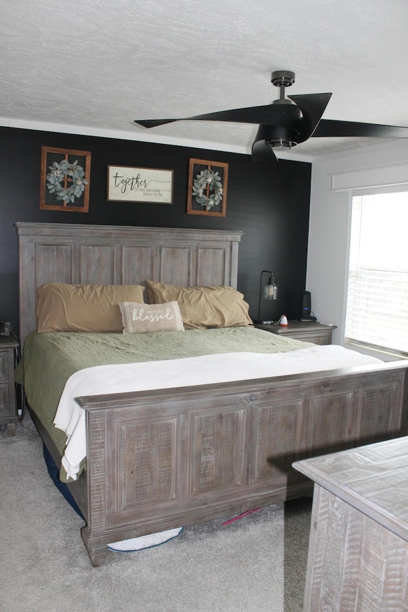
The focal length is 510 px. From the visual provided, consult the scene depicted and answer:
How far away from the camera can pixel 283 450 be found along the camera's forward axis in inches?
110

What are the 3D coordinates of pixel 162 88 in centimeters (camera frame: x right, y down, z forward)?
(-26, -136, 316)

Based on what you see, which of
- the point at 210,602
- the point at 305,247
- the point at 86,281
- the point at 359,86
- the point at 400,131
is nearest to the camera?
the point at 210,602

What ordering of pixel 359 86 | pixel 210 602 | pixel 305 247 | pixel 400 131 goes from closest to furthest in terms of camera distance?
pixel 210 602
pixel 400 131
pixel 359 86
pixel 305 247

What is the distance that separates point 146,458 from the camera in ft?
7.99

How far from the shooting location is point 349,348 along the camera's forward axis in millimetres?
5051

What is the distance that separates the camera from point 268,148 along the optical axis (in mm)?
2762

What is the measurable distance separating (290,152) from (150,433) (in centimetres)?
366

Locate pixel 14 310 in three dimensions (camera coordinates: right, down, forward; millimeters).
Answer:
(-1613, 35, 4312)

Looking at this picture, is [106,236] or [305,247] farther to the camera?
[305,247]

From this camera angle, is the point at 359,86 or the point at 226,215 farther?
the point at 226,215

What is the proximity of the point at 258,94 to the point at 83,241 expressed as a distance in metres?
1.95

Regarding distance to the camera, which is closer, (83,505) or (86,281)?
(83,505)

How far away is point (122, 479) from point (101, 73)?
7.31 ft

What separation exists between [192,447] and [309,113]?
1.68m

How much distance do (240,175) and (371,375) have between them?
2.77 metres

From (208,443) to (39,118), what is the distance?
295 centimetres

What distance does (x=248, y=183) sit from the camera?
5.15 metres

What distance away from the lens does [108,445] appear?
2.33 meters

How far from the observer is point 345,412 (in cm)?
296

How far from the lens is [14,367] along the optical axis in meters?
3.96

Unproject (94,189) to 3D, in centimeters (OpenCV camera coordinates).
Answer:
(-97, -103, 447)

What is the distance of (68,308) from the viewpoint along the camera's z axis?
398 centimetres
